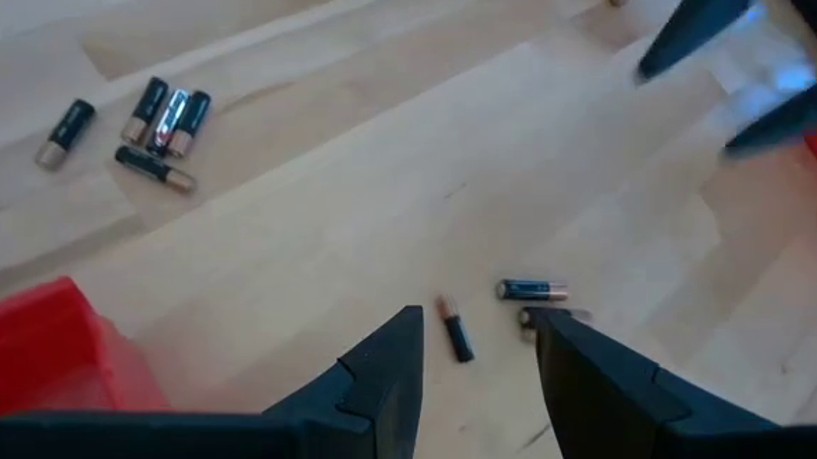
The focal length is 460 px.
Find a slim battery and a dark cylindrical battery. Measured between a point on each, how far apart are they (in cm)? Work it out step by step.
Slim battery: pixel (144, 164), depth: about 25.8 cm
Dark cylindrical battery: pixel (67, 134), depth: about 25.0 cm
Difference across the image: about 4.1 cm
Depth difference = 25.8 - 25.0 = 0.8 cm
Distance = sqrt(difference across the image^2 + depth difference^2) = sqrt(4.1^2 + 0.8^2) = 4.2 cm
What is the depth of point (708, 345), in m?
0.353
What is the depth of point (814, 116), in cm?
18.8
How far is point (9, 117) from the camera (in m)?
0.250
